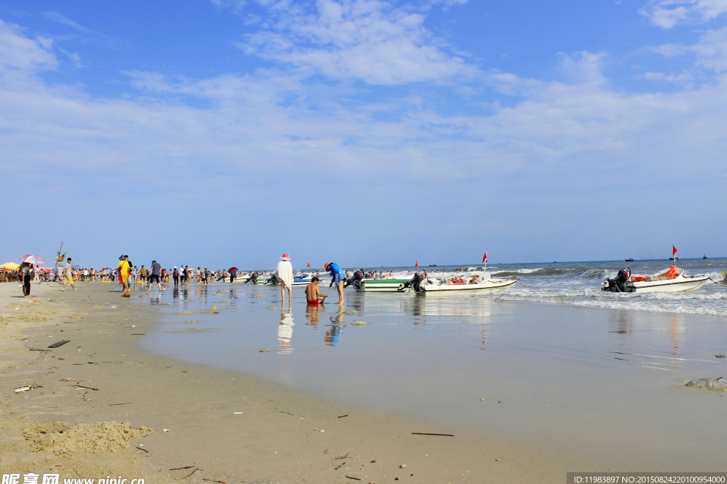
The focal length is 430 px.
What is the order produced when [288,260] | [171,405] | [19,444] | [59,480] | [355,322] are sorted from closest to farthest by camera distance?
[59,480]
[19,444]
[171,405]
[355,322]
[288,260]

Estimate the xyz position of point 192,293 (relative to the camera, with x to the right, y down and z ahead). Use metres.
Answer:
(-10.53, 3.18, 26.44)

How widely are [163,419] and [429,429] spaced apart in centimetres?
219

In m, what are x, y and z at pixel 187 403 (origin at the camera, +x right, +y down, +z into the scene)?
(-1.65, 1.52, 4.02)

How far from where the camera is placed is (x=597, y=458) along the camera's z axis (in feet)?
9.70

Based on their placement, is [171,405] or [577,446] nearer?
[577,446]

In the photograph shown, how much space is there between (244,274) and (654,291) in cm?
5158

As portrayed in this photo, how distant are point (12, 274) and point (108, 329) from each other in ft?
155

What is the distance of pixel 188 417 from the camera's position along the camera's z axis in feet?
11.9

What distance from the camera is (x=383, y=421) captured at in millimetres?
3619

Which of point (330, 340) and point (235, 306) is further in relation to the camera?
point (235, 306)

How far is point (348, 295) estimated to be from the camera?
23704mm

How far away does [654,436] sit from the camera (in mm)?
3354

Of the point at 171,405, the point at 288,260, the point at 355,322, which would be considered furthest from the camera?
the point at 288,260

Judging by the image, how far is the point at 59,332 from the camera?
8275 millimetres

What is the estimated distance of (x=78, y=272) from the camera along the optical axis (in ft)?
191

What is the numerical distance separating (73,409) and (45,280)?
55.5m

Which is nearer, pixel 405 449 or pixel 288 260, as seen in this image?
pixel 405 449

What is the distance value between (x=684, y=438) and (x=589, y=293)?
2126cm

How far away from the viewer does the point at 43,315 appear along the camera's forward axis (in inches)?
428

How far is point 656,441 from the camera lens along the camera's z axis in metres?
3.25

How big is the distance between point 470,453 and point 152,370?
4.13m

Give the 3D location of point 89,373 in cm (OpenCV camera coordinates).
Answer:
(-325, 156, 510)
